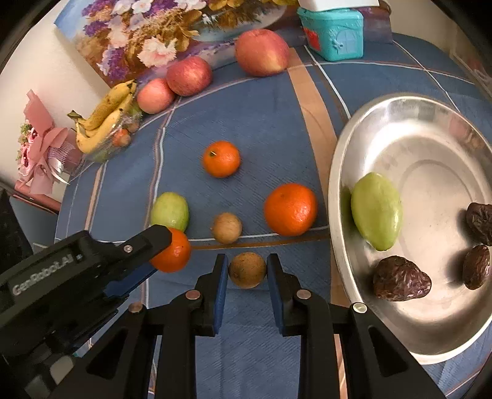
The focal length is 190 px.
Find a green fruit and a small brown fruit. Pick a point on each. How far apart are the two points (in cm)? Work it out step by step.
Green fruit: at (374, 203), depth ~ 10.0 cm
Small brown fruit: at (248, 266), depth ~ 11.6 cm
Difference in the image plane ~ 9.0 cm
Depth difference = 11.6 - 10.0 = 1.6 cm
Total distance = sqrt(difference in the image plane**2 + depth difference**2) = sqrt(9.0**2 + 1.6**2) = 9.1 cm
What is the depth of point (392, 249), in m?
0.111
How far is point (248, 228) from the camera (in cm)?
16.3
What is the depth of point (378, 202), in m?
0.098
